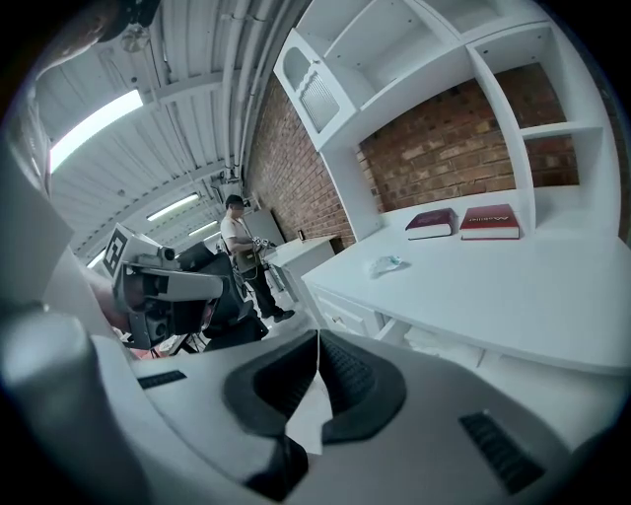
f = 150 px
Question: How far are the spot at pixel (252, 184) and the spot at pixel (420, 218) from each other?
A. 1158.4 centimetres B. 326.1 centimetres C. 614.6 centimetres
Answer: B.

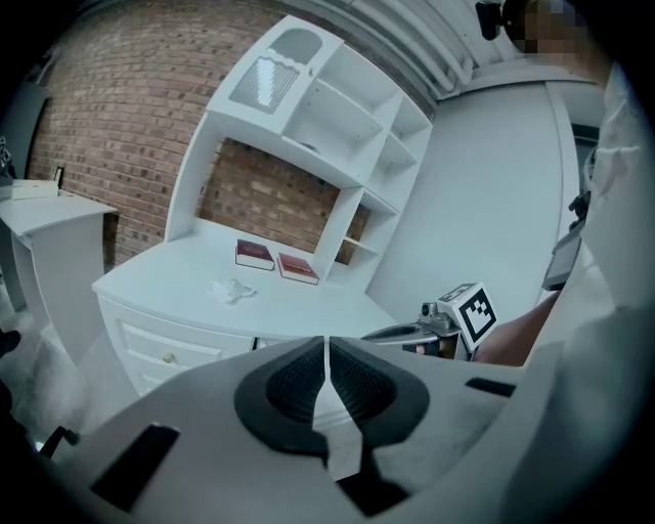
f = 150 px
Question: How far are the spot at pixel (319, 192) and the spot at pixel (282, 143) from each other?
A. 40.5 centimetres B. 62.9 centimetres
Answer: A.

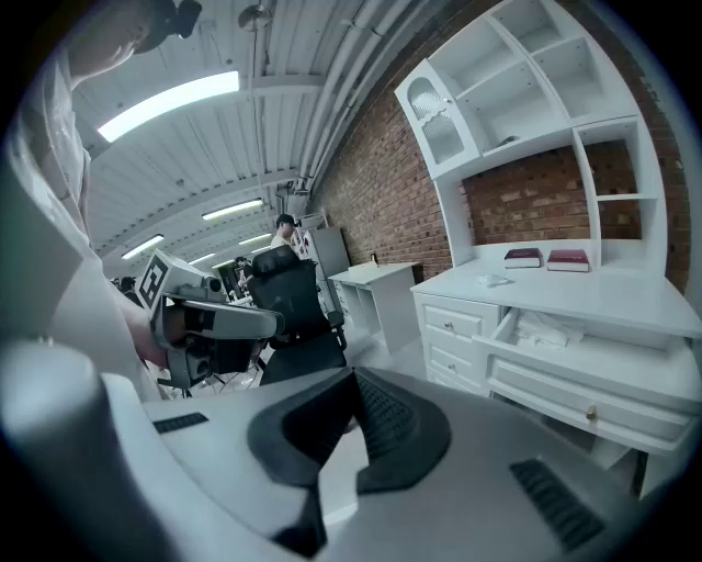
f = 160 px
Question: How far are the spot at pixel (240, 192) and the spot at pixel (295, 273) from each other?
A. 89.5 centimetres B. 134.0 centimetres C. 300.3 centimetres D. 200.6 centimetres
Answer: C.

